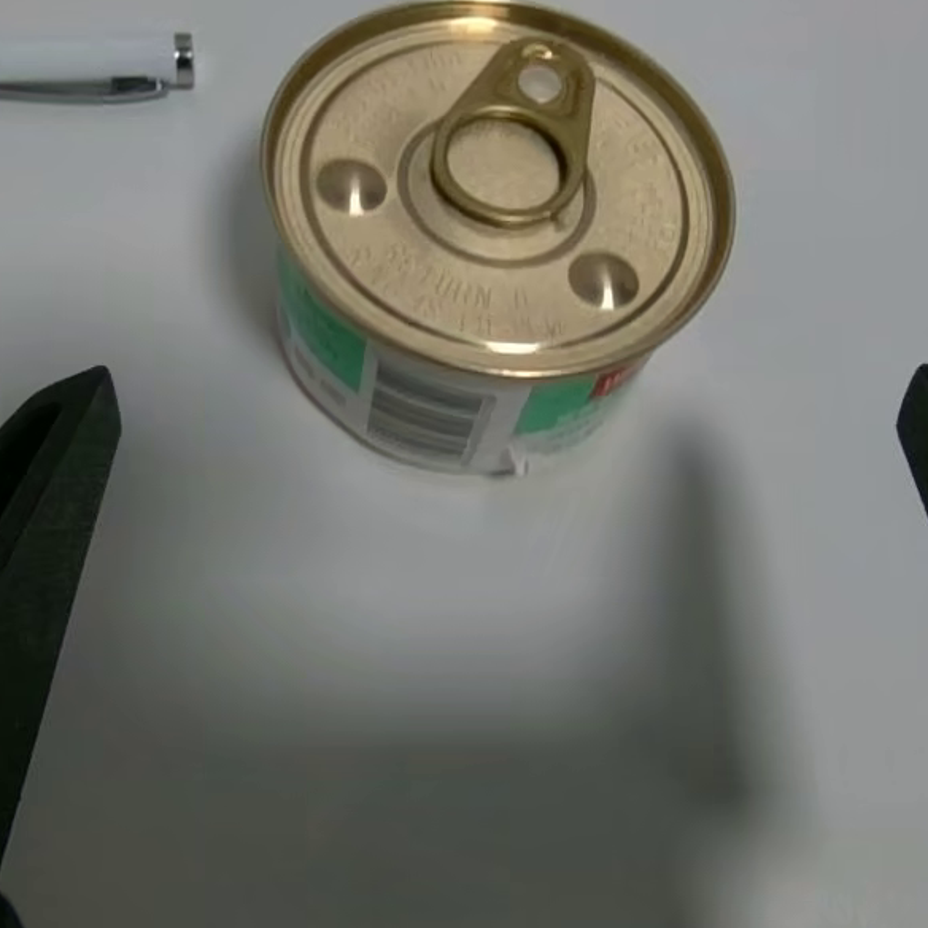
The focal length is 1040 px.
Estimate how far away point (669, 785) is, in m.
0.15
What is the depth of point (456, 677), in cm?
15.5
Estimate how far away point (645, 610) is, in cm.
16.5
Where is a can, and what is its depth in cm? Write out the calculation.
Position in the image: (490, 153)
Endpoints: (315, 399), (622, 41)
Size in the image = √((622 − 315)² + (399 − 41)²) = 472 px
Real size ≈ 7.5 cm
Depth = focal length × real size / size in the image = 1040 × 7.5 / 472 = 16.5 cm
